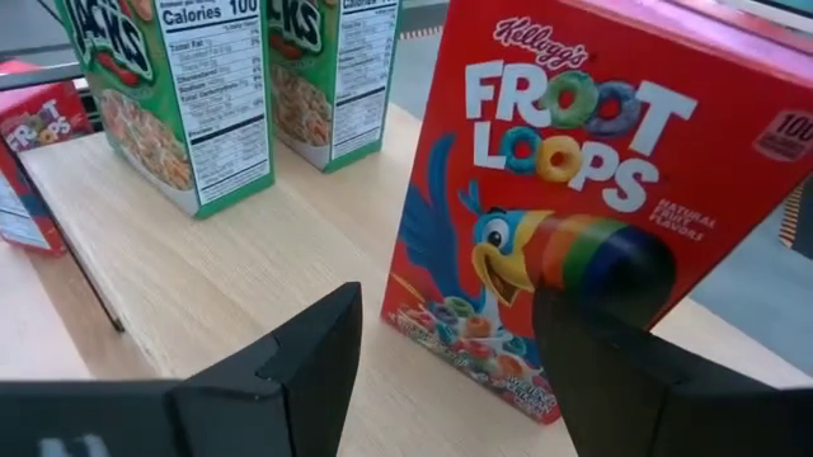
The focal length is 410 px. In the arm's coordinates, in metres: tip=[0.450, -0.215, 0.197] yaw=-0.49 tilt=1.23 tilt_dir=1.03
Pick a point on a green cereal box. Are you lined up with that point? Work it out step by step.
Green cereal box: pixel (170, 52)
Spot straight below the gripper: (423, 394)
Offset right in the picture ≈ -0.092 m
Offset up in the picture ≈ 0.063 m
Picture right, in the arm's axes = (cos(yaw), sin(yaw)) = (cos(-0.49), sin(-0.49)) = (0.882, -0.471)
Picture up, in the arm's axes = (-sin(yaw), cos(yaw)) = (0.471, 0.882)
Move = offset right × picture right + offset up × picture up = -0.092 × (0.882, -0.471) + 0.063 × (0.471, 0.882) = (-0.051, 0.099) m
Target = tip + move = (0.450, -0.215) + (-0.051, 0.099) = (0.399, -0.116) m
Distance to move = √((-0.051)² + 0.099²) = 0.111 m
Lined up (within 0.02 m)? 0.111 ≥ 0.02, so no
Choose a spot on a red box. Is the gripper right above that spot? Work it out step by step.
Red box: pixel (43, 118)
Spot straight below the gripper: (423, 394)
Offset right in the picture ≈ -0.253 m
Offset up in the picture ≈ 0.188 m
Picture right, in the arm's axes = (cos(yaw), sin(yaw)) = (cos(-0.49), sin(-0.49)) = (0.882, -0.471)
Picture up, in the arm's axes = (-sin(yaw), cos(yaw)) = (0.471, 0.882)
Move = offset right × picture right + offset up × picture up = -0.253 × (0.882, -0.471) + 0.188 × (0.471, 0.882) = (-0.135, 0.285) m
Target = tip + move = (0.450, -0.215) + (-0.135, 0.285) = (0.315, 0.070) m
Distance to move = √((-0.135)² + 0.285²) = 0.315 m
Lined up (within 0.02 m)? 0.315 ≥ 0.02, so no
